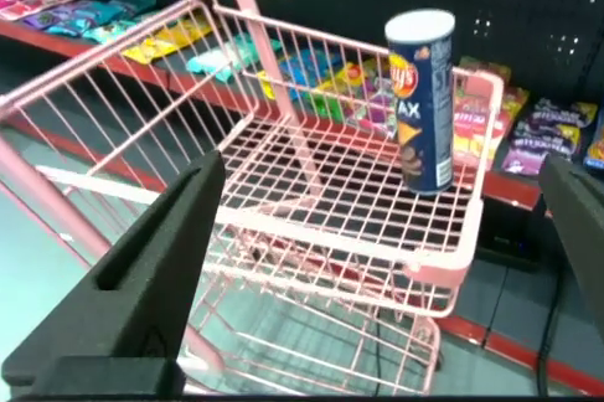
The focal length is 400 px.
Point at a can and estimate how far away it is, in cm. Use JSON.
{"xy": [419, 30], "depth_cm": 38.7}
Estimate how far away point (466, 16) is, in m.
0.826
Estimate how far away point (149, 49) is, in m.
1.021
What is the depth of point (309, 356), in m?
0.961
